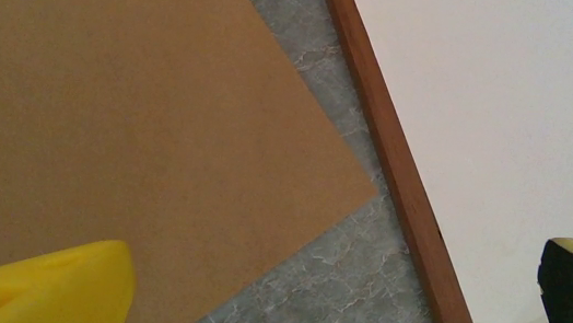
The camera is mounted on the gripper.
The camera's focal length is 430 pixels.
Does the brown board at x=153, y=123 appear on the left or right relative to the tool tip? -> My answer: left.
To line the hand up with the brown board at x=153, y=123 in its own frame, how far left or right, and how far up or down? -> Go 0.105 m left and 0.047 m down.
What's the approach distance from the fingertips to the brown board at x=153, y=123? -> Roughly 0.148 m.
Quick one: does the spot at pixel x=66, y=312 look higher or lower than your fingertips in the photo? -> The spot at pixel x=66, y=312 is lower in the photo.
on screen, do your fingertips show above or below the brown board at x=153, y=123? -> In the shot, the fingertips are below the brown board at x=153, y=123.
